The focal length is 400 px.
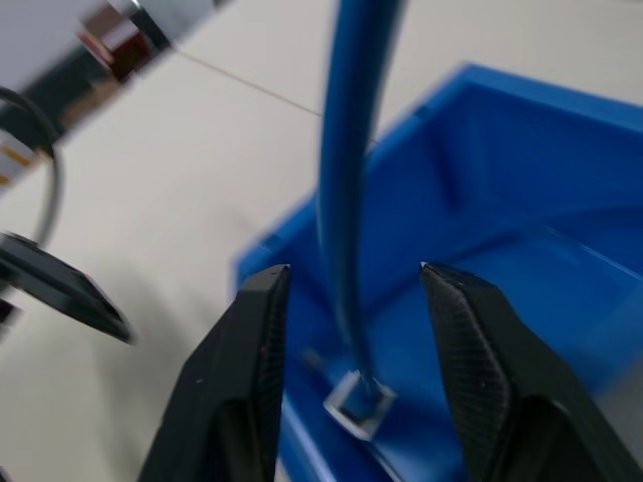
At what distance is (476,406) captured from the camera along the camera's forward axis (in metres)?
0.07

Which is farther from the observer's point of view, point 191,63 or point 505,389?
point 191,63

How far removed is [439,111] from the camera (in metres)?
0.18

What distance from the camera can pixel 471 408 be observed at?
0.07 metres

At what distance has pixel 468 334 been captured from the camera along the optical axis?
7.1 centimetres

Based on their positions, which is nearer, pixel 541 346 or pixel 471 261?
pixel 541 346

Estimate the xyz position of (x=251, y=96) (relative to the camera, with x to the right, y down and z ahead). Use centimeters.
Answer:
(-7.4, -16.3, 43.7)

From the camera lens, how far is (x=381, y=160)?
0.17 metres

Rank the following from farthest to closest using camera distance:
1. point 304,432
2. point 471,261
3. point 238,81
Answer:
point 238,81
point 471,261
point 304,432

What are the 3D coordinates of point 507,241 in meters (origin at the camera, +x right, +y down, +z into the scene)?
(0.093, -0.001, 0.195)

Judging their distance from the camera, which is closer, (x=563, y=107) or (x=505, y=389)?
(x=505, y=389)

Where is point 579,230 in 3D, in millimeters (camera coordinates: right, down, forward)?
(117, -6, 177)

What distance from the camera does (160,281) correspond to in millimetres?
314

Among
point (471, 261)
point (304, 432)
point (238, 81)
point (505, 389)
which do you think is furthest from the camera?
point (238, 81)

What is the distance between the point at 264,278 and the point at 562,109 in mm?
131

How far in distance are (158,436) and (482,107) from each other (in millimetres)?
179

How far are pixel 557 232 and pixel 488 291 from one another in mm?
138

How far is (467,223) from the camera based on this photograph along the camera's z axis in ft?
0.69

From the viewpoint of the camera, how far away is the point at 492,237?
0.20m

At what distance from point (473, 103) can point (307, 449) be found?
15.9 centimetres

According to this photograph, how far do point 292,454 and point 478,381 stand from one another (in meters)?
0.09

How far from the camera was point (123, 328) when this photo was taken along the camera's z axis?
16.7 cm
